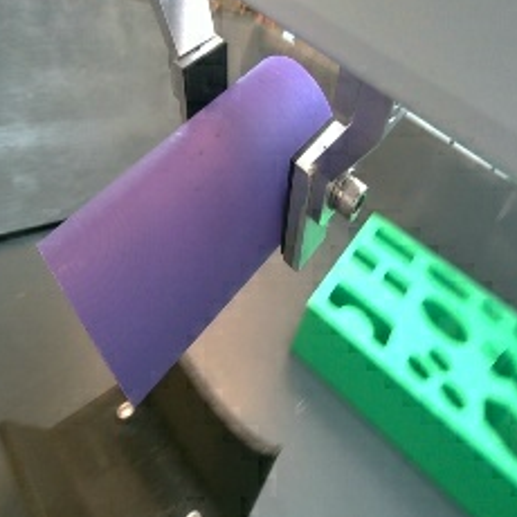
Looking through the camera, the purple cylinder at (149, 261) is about 10.5 centimeters away.
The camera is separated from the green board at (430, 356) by 34.0 centimeters.
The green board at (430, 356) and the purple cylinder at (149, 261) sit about 32.8 centimeters from each other.
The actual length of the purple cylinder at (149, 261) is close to 8.7 centimeters.
